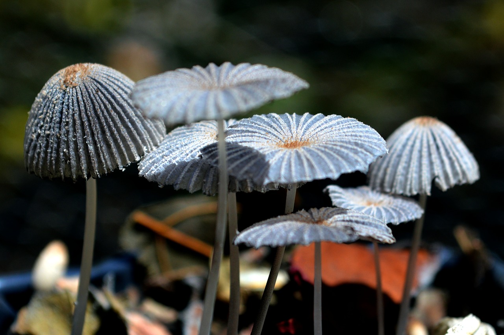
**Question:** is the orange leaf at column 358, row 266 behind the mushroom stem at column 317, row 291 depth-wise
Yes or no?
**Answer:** Yes.

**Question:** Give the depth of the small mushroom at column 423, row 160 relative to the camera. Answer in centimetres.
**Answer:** 9.1 centimetres.

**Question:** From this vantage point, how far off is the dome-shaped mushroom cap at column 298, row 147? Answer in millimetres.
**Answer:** 74 millimetres.

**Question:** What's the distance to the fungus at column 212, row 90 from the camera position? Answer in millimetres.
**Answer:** 69 millimetres.

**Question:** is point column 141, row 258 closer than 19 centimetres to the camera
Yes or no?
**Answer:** Yes.

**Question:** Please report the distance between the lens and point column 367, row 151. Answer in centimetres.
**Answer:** 7.2 centimetres.

